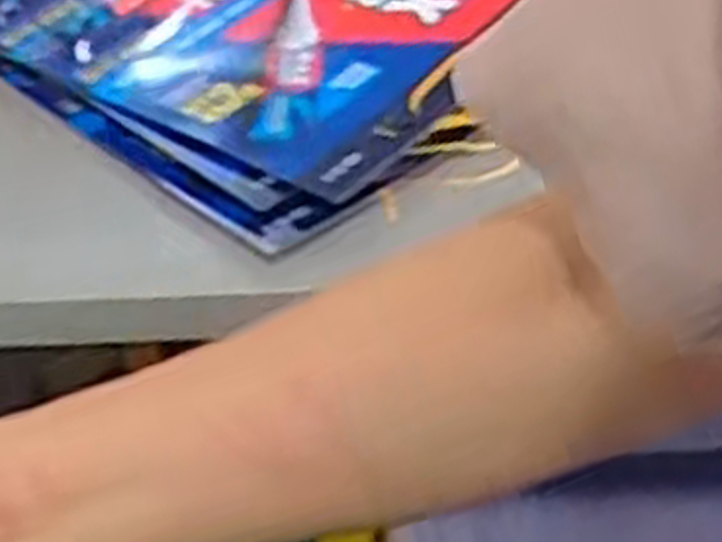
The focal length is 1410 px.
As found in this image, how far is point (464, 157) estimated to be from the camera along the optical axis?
57.8 cm

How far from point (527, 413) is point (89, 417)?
0.420 ft

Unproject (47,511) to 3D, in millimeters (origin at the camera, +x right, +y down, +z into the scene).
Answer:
(-92, 71, 413)

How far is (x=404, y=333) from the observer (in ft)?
1.35

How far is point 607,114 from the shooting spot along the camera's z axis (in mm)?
339

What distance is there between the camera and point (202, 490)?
1.356ft

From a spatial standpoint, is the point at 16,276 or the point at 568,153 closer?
the point at 568,153

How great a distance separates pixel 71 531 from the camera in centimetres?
41.4

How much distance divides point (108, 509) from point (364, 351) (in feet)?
0.29

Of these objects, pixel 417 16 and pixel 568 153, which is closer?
pixel 568 153

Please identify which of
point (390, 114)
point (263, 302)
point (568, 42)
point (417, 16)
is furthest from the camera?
point (417, 16)

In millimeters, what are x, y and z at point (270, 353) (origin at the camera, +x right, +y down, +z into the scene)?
(-27, 24, 423)

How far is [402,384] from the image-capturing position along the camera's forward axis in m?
0.41

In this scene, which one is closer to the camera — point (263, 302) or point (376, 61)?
point (263, 302)

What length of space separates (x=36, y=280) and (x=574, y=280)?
0.724 feet

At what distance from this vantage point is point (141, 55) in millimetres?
617

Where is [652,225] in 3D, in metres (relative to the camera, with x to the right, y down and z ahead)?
(0.067, -0.011, 0.342)

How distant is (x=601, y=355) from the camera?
0.41m

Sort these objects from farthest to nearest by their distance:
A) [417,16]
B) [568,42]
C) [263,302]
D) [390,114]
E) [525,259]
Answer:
[417,16] → [390,114] → [263,302] → [525,259] → [568,42]

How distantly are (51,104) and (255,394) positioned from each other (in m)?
0.25

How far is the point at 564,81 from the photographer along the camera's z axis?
0.34m

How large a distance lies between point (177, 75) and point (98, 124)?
1.58 inches

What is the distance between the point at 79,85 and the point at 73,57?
0.069ft
